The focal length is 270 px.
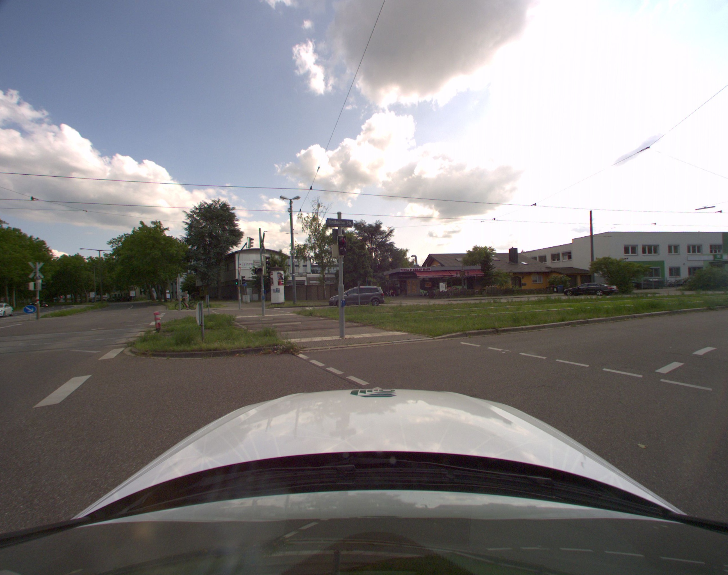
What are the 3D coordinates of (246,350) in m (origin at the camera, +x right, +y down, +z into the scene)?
(-2.83, 1.48, 6.30)

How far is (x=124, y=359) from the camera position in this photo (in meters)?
6.18

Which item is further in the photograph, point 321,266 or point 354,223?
point 321,266

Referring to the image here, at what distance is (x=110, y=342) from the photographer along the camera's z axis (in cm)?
899

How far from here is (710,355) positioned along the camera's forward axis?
542 cm

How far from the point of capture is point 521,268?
44316mm

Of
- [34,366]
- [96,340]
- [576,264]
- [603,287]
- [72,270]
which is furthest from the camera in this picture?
[72,270]

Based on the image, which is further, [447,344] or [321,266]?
[321,266]

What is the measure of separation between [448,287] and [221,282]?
46.7m

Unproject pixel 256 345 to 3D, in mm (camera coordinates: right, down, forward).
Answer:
(-2694, 1396, 6496)

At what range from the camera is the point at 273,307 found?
2519cm

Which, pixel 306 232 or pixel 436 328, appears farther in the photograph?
pixel 306 232

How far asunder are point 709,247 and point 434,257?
47.6 m

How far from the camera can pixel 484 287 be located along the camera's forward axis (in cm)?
4312

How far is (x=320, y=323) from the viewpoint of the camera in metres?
12.0

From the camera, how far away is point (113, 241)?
5677 centimetres

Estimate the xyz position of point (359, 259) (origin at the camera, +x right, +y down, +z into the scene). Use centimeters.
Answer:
(-120, -326, 3391)

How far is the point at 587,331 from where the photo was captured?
7.93 metres

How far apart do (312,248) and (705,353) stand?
35.2 m

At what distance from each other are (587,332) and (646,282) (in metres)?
47.0

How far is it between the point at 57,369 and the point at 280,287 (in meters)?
25.0

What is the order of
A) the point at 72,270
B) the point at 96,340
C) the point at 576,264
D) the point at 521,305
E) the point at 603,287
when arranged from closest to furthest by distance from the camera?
the point at 96,340 < the point at 521,305 < the point at 603,287 < the point at 576,264 < the point at 72,270

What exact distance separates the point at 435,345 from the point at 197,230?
53250mm
